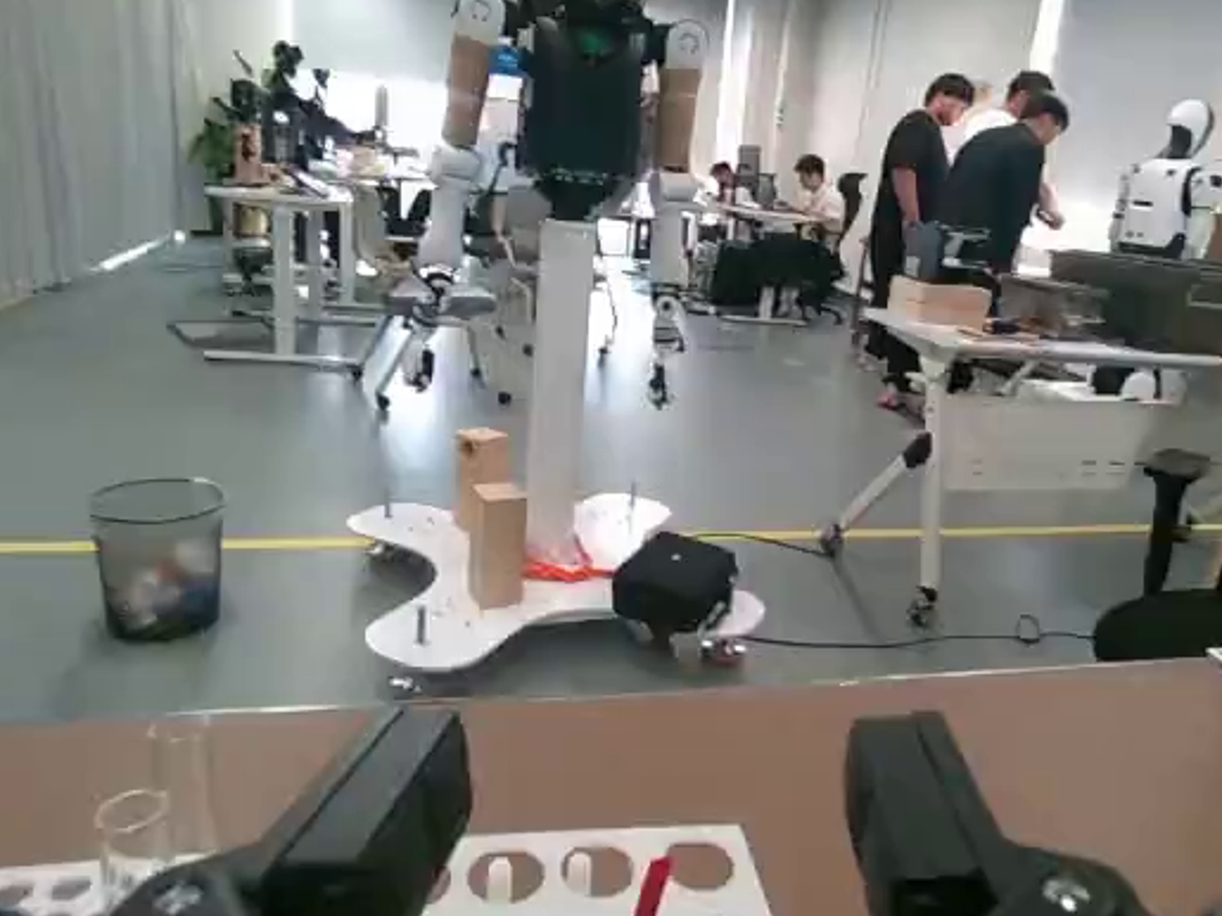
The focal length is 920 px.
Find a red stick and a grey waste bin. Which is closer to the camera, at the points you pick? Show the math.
Red stick: pixel (656, 881), depth ≈ 22.5 cm
Grey waste bin: pixel (155, 525), depth ≈ 183.3 cm
Compare the depths: 22.5 < 183.3
Closer: red stick
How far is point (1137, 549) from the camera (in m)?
3.10
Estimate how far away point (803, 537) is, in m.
2.86
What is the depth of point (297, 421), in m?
3.36
